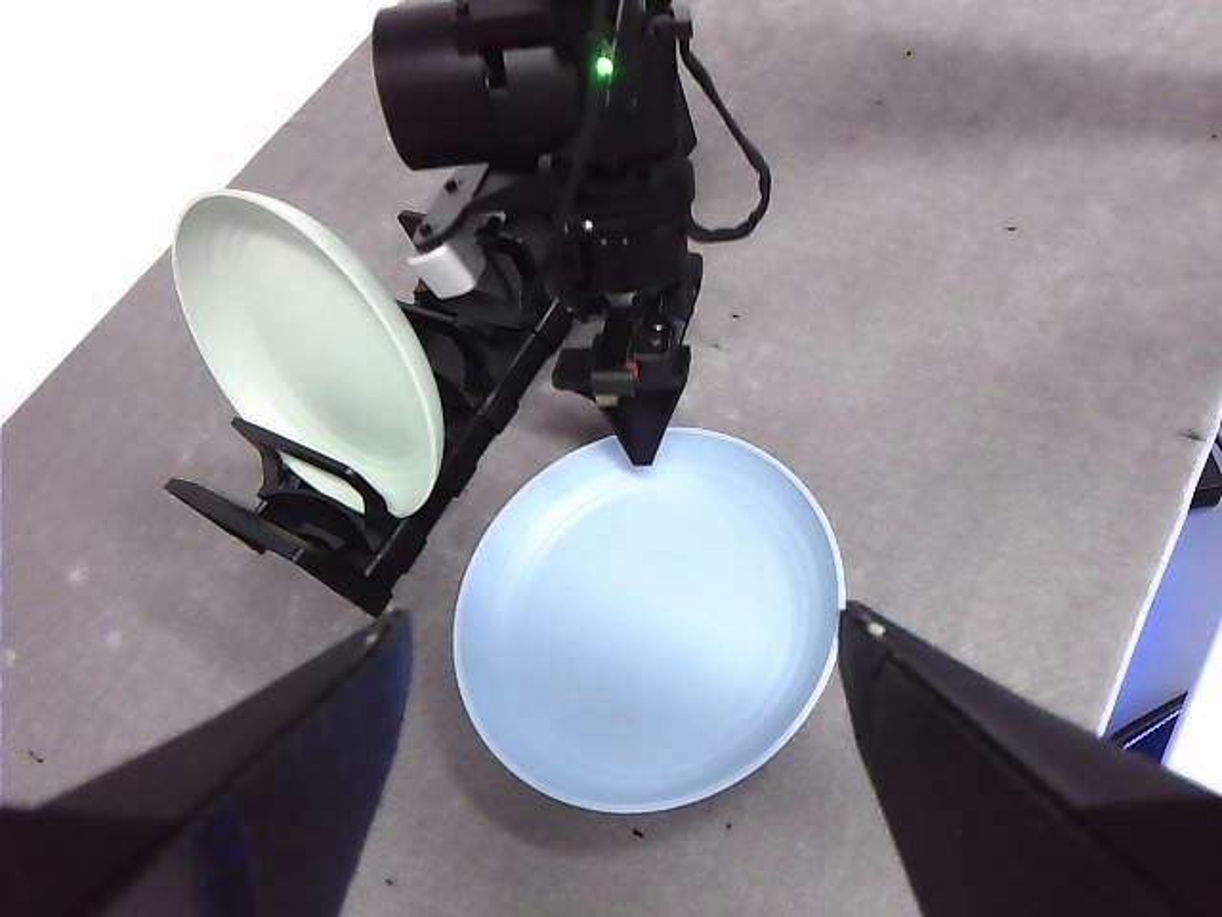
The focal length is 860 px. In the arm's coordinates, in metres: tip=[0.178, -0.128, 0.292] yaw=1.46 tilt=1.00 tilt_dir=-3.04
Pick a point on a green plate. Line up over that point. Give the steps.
Green plate: at (308, 344)
Spot straight below the gripper: (852, 904)
Error right in the picture ≈ -0.248 m
Error up in the picture ≈ 0.282 m
Picture right, in the arm's axes = (cos(yaw), sin(yaw)) = (cos(1.46), sin(1.46)) = (0.111, 0.994)
Picture up, in the arm's axes = (-sin(yaw), cos(yaw)) = (-0.994, 0.111)
Move = error right × picture right + error up × picture up = -0.248 × (0.111, 0.994) + 0.282 × (-0.994, 0.111) = (-0.308, -0.215) m
Goal = tip + move = (0.178, -0.128) + (-0.308, -0.215) = (-0.130, -0.343) m
Length of the move = √((-0.308)² + (-0.215)²) = 0.376 m
Lined up already (within 0.02 m)? 0.376 ≥ 0.02, so no
